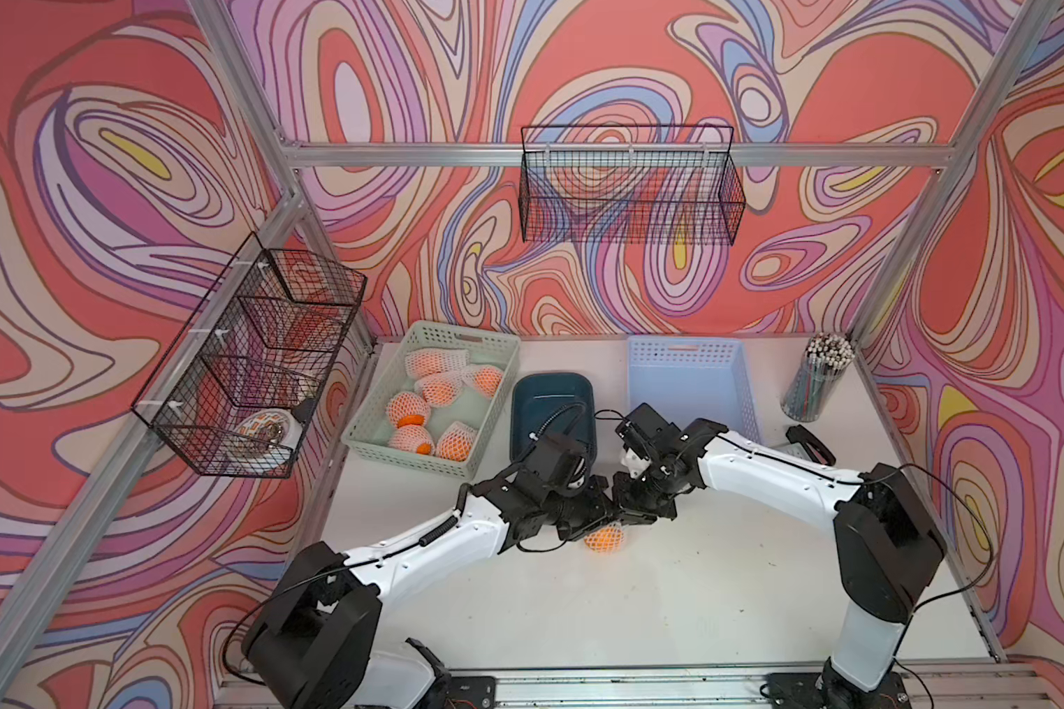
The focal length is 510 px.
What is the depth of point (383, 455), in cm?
97.4
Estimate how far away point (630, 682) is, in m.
0.781
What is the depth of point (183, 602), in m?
0.703
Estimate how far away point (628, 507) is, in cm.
75.9
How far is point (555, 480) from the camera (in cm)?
66.9
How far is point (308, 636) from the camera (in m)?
0.447
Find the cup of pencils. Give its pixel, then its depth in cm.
(826, 356), 94.0 cm
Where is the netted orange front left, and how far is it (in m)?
(413, 439), 0.956 m
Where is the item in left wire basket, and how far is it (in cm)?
(275, 426), 72.2 cm
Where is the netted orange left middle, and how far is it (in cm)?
(405, 403), 101.0 cm
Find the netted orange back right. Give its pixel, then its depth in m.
(485, 378), 1.071 m
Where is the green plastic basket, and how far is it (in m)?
(368, 427), 1.025 m
